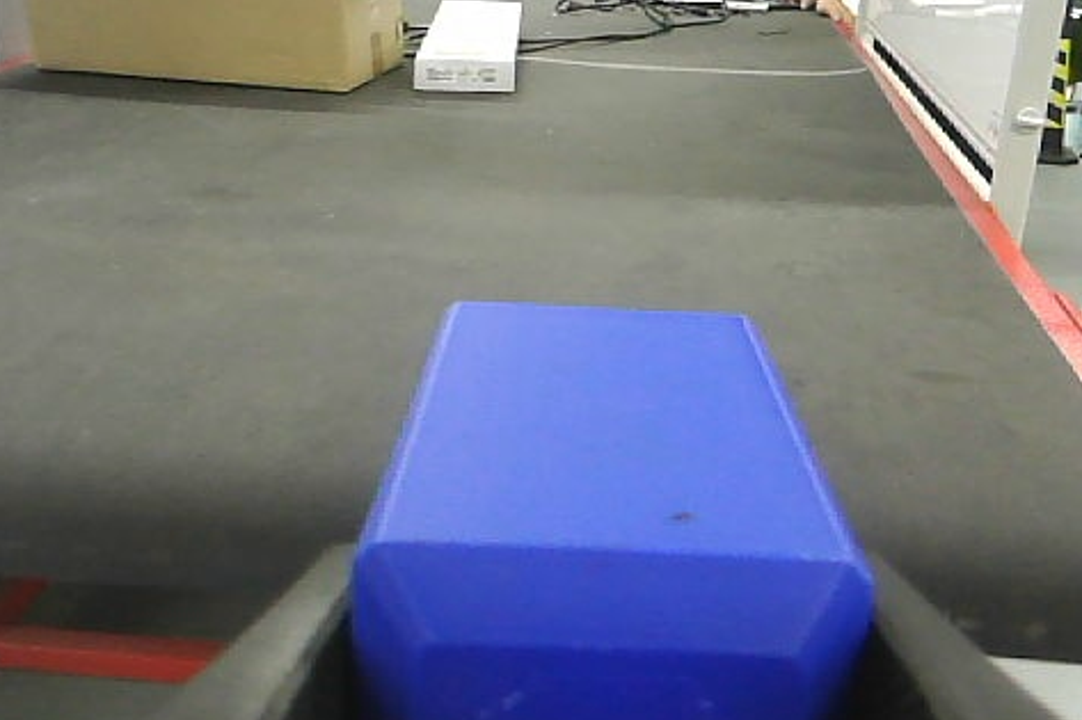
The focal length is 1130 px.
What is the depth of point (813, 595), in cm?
9.8
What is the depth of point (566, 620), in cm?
9.4
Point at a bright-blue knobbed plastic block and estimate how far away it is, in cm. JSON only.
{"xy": [611, 568], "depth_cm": 9.6}
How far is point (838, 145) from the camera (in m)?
1.388
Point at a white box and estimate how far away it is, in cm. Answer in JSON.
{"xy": [467, 51], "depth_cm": 163.6}
